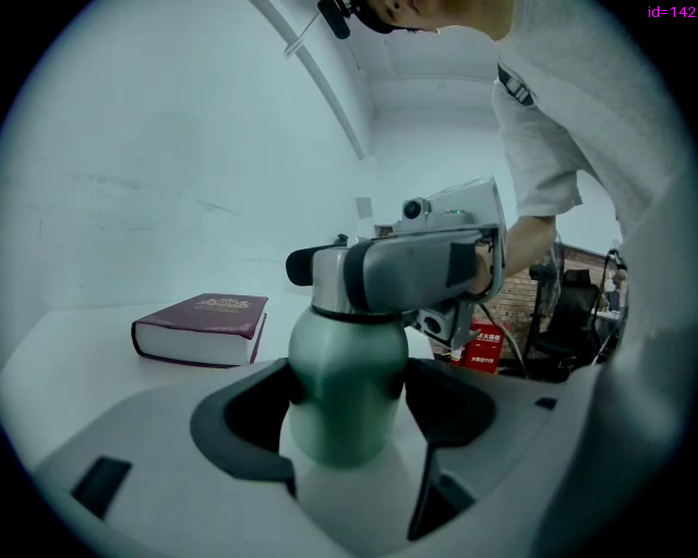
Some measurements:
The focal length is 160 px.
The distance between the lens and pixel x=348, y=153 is 128.6cm.
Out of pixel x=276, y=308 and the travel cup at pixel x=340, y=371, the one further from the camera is pixel x=276, y=308.
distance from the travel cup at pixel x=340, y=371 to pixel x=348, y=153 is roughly 170.7cm
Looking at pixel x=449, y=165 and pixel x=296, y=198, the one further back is pixel x=449, y=165.
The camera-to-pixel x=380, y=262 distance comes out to 5.2cm.
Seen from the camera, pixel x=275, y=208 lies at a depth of 64.8cm.
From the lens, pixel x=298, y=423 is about 9.1cm away.
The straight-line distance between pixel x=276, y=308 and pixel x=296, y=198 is 59.0cm.
